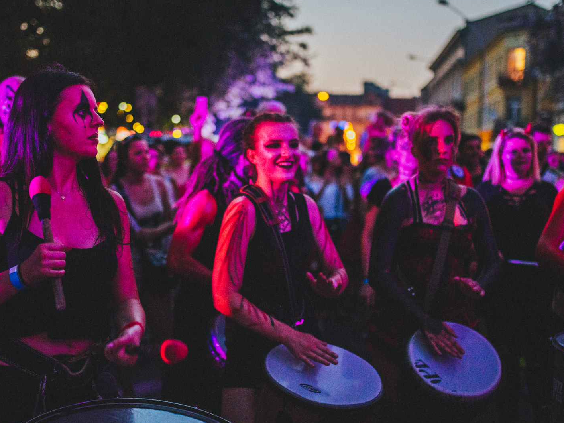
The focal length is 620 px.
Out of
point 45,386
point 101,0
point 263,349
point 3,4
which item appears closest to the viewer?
point 45,386

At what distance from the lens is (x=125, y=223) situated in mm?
2336

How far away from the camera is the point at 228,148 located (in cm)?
381

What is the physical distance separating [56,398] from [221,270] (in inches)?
33.9

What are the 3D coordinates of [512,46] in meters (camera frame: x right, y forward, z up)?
(17.27, 46.88, 12.34)

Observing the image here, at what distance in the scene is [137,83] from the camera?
2297 centimetres

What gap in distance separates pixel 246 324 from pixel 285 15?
23854mm

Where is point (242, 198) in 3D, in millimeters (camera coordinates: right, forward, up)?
(-174, 2782, 59)

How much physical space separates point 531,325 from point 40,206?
349 cm

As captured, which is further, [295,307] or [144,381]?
[144,381]

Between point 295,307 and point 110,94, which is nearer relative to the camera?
point 295,307

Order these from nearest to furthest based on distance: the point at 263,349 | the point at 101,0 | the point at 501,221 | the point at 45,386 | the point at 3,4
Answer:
the point at 45,386 < the point at 263,349 < the point at 501,221 < the point at 3,4 < the point at 101,0

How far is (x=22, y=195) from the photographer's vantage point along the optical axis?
6.71 ft

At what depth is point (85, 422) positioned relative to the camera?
5.89 ft

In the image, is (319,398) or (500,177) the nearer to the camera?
(319,398)

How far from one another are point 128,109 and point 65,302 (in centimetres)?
2138

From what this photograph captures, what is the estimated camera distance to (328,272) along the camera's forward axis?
9.83ft

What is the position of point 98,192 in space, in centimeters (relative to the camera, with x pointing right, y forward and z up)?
(-67, 229, 7)

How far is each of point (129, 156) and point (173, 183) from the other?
2196mm

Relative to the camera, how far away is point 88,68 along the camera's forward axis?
59.3ft

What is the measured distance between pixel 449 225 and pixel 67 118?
1894 mm

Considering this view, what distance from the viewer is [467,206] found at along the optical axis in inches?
127

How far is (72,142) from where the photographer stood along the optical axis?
2.14 meters
